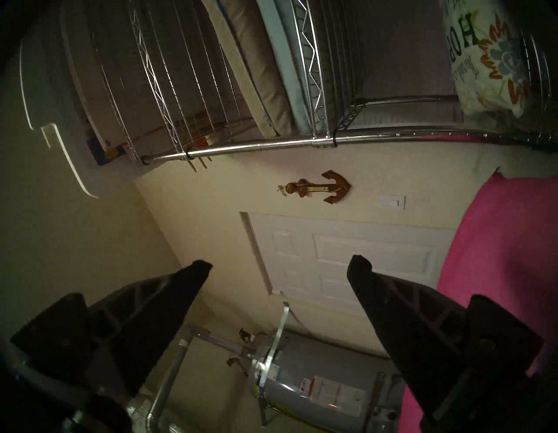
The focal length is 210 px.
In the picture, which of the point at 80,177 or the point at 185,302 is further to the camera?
the point at 80,177

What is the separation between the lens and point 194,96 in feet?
2.508

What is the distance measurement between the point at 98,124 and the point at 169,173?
3.128 ft

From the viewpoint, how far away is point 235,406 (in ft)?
5.535

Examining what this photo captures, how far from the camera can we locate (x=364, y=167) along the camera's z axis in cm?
84.6

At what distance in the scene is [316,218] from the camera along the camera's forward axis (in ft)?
3.605

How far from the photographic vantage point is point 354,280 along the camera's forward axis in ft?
0.327

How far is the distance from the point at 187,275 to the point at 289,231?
46.98 inches

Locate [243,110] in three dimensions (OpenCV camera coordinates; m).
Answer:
(-0.150, -0.463, 0.914)

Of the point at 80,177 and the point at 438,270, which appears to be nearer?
the point at 80,177

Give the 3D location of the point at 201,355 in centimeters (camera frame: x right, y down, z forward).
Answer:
(-84.8, 155.9, 216.9)

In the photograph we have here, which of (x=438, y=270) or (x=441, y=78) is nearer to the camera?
(x=441, y=78)

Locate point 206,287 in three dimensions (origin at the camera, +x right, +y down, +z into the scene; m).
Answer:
(-0.784, 0.803, 2.296)

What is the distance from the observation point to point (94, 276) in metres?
1.480

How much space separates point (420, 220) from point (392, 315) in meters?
0.966

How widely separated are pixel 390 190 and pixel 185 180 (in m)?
1.255

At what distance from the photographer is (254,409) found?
1.644 metres

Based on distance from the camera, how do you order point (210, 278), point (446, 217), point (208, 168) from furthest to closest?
1. point (210, 278)
2. point (208, 168)
3. point (446, 217)

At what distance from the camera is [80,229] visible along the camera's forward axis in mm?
1377

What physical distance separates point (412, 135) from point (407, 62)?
1.996 ft

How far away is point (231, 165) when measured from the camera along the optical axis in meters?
1.167

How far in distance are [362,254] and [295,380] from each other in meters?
1.066

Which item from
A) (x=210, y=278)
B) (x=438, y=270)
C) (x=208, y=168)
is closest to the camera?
(x=438, y=270)
